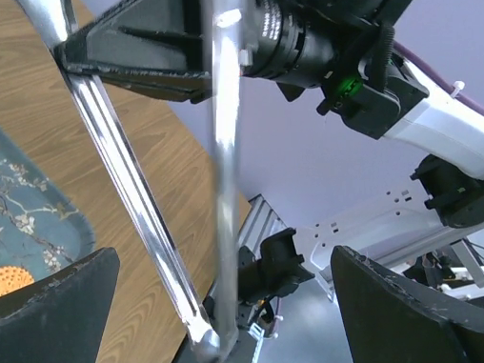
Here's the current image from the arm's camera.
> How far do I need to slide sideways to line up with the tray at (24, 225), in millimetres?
227 mm left
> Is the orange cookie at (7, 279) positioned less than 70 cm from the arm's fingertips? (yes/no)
Yes
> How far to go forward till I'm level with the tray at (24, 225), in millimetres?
174 mm
